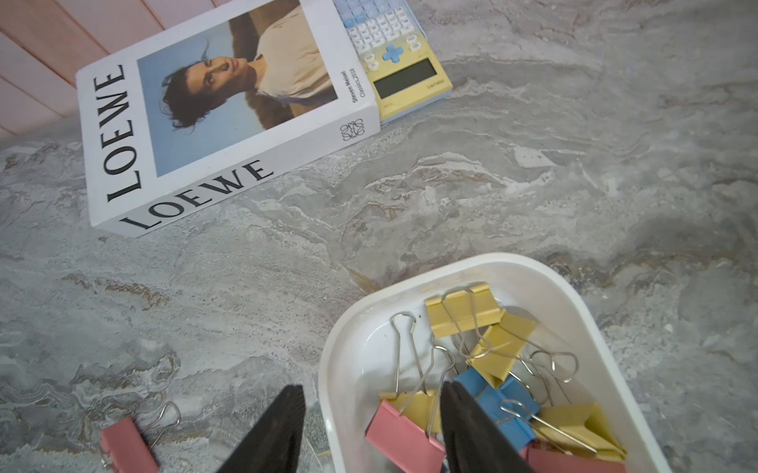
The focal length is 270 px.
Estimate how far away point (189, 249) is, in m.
0.256
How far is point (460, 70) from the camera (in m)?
0.268
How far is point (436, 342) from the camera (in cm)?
21.1
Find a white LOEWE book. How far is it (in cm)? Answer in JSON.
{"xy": [227, 101], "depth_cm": 24.1}
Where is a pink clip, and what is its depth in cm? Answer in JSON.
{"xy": [396, 436], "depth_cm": 17.7}
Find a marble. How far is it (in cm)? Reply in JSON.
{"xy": [582, 156], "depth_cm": 23.5}
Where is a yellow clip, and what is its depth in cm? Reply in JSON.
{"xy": [464, 301], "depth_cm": 19.9}
